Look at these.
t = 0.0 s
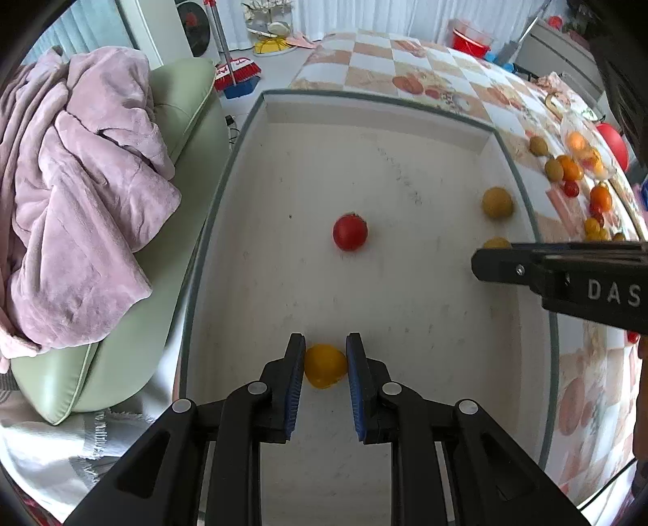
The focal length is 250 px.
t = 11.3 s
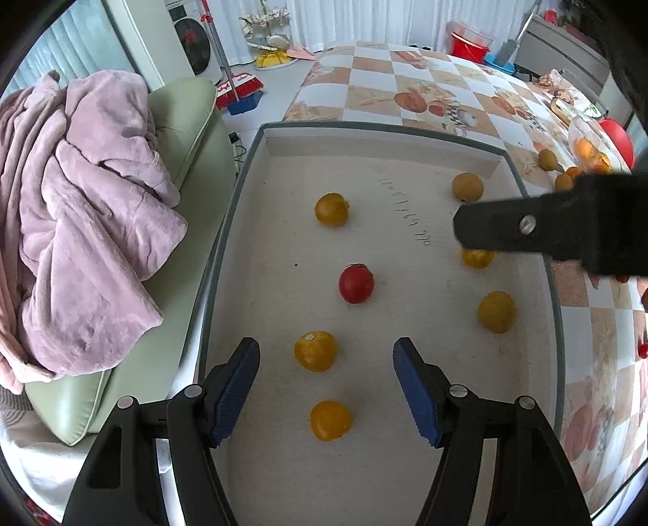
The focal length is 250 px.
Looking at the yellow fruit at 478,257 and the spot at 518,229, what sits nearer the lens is the spot at 518,229.
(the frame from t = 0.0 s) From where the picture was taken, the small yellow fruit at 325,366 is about 11cm away.
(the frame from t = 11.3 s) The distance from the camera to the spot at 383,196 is 17cm.
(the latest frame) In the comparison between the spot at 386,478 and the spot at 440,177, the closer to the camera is the spot at 386,478.
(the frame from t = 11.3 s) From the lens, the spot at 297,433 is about 12cm away.
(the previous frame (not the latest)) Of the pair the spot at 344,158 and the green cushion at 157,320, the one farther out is the green cushion at 157,320.
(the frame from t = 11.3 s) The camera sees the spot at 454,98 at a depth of 24cm.
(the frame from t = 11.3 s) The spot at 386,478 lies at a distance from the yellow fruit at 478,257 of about 15cm.
